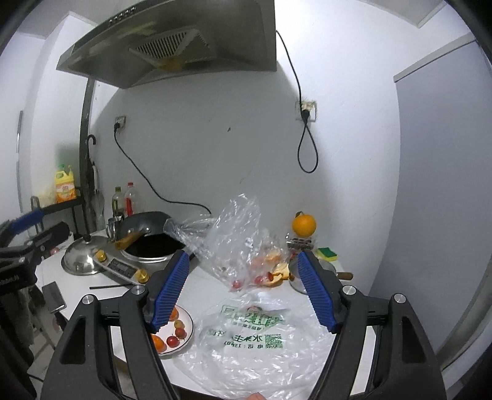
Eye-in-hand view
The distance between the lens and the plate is 0.356 metres.
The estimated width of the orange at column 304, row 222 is 0.094 metres.
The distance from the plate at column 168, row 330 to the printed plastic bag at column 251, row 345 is 0.204 metres.
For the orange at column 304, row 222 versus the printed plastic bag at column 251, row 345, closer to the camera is the printed plastic bag.
